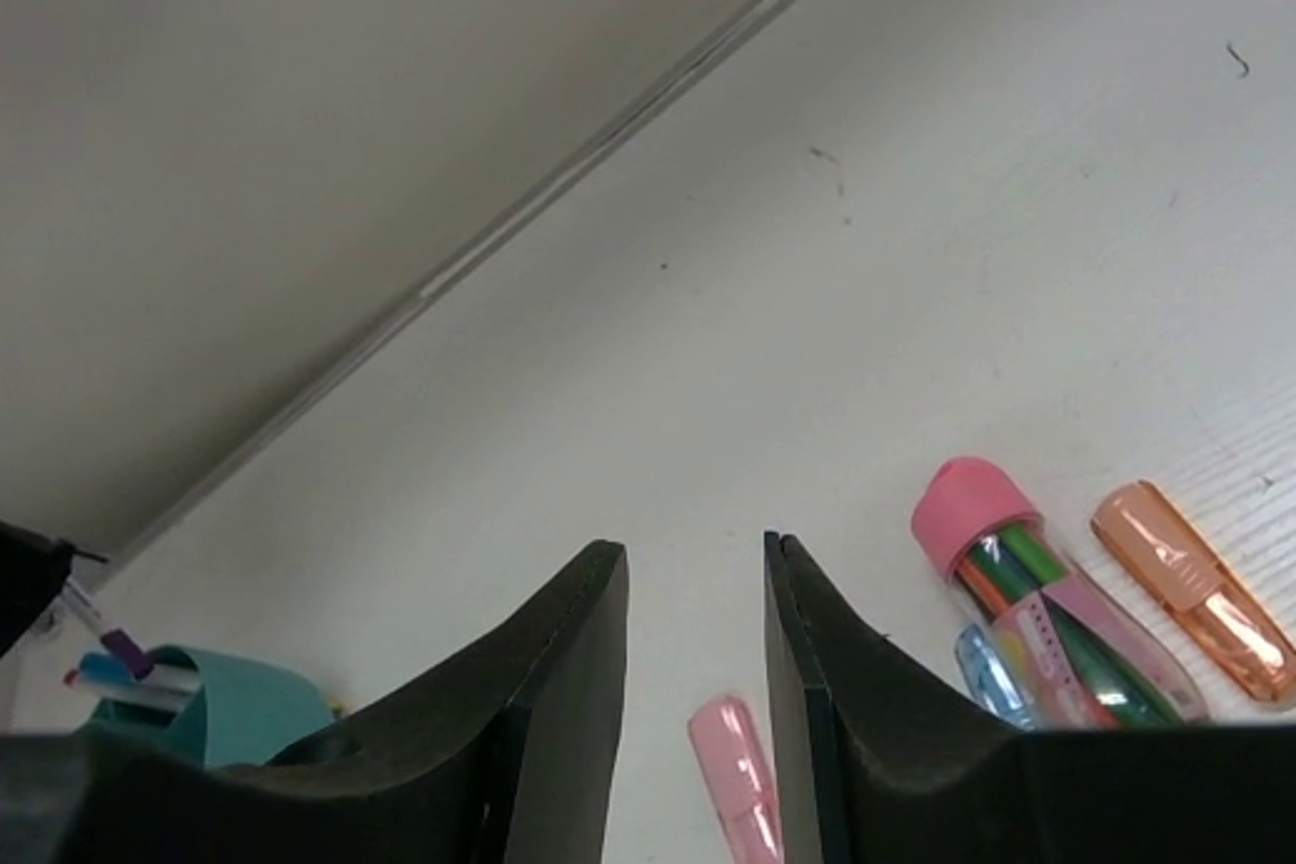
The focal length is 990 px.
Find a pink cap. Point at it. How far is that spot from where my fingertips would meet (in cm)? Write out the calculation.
Where the fingertips would meet: at (694, 559), depth ~ 14.9 cm
Pink cap: at (970, 498), depth ~ 35.3 cm
Ahead = object depth - fingertip depth = 35.3 - 14.9 = 20.4 cm
Right of the fingertips ~ 9.1 cm
Down from the fingertips ~ 0.5 cm
Distance = sqrt(ahead**2 + right**2 + down**2) = sqrt(20.4**2 + 9.1**2 + 0.5**2) = 22.3 cm
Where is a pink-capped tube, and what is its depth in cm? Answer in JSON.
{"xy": [720, 730], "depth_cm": 41.4}
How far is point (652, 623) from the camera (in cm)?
46.6
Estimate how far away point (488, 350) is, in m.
0.627
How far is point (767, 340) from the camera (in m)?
0.490
